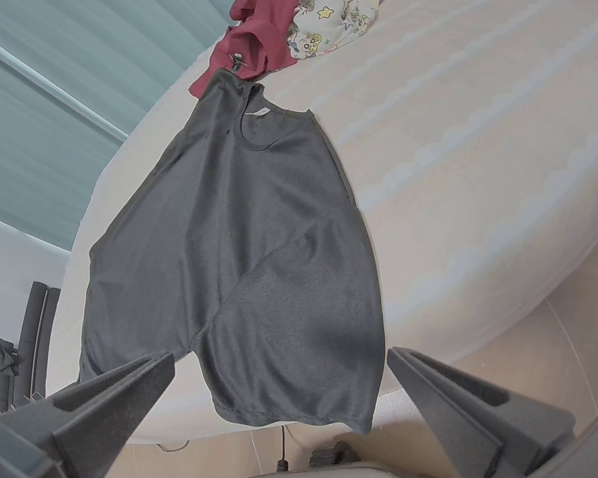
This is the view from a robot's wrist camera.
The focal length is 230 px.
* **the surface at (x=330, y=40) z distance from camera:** 11 inches
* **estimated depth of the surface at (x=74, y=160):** 52 inches
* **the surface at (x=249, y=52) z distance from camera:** 12 inches
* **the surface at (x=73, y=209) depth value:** 63 inches
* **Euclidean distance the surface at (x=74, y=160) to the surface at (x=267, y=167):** 83 inches
